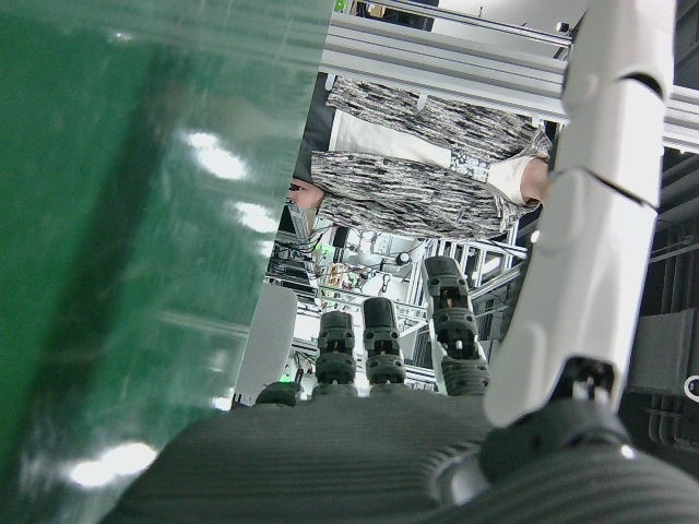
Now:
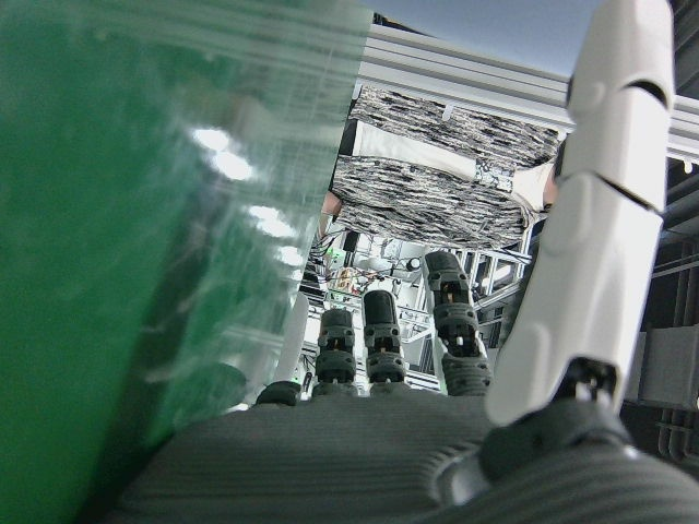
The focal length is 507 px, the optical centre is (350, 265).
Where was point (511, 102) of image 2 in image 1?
[483, 89]
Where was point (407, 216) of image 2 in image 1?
[388, 206]
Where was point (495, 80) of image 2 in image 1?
[466, 68]
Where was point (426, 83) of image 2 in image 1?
[397, 73]
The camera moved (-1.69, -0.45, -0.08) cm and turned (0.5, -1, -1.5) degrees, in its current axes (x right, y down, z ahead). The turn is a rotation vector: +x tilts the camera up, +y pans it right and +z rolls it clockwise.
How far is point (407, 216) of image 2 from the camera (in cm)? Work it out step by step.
Match in image 1: (388, 206)
Lens distortion: small
Without the rotation = (388, 206) rotated by (-0.5, 1, 1.5) degrees = (398, 212)
Parallax in x = 398 - 407 = -9 px, too small to triangulate
Depth ~ 151.7 cm
